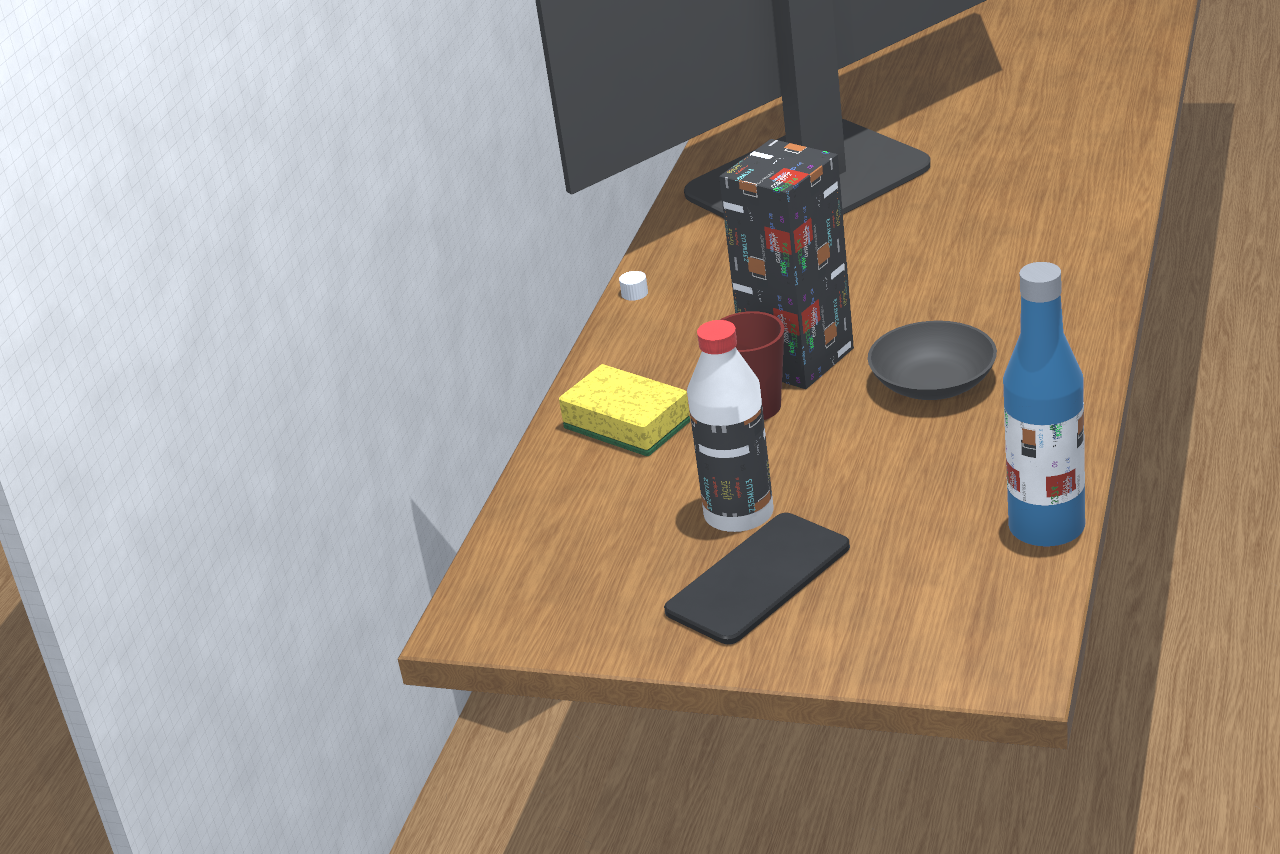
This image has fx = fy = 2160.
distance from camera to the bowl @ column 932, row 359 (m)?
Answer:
Approximately 1.92m.
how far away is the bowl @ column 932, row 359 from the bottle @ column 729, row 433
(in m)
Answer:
0.30m
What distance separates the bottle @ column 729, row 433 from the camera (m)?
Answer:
The camera is 1.70m from the bottle @ column 729, row 433.
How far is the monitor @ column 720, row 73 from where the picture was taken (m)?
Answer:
I'd say 2.11m.
